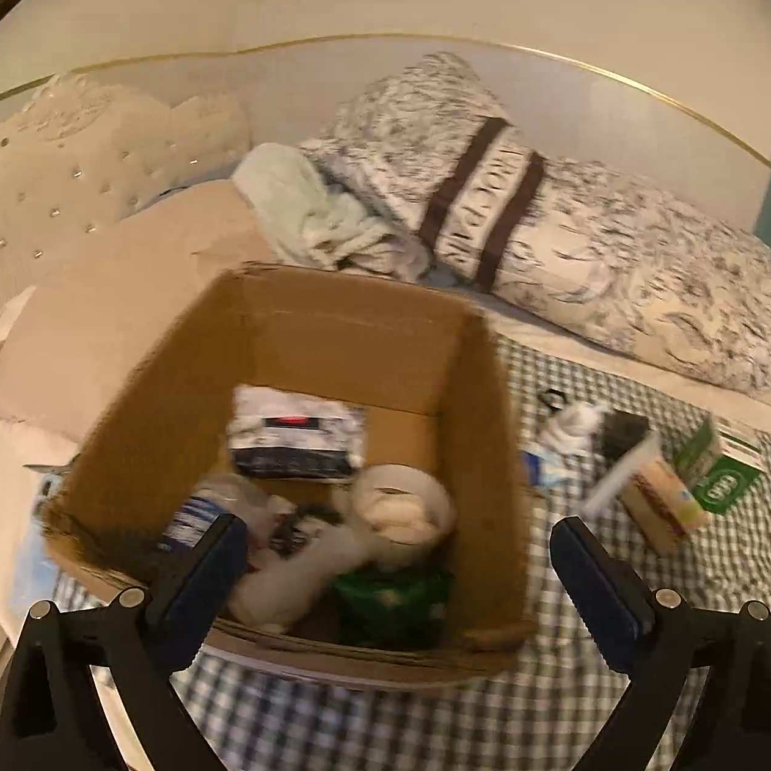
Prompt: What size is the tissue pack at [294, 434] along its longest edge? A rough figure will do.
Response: I'd guess 12 cm.

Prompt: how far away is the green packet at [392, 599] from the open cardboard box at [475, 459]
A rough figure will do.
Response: Approximately 11 cm.

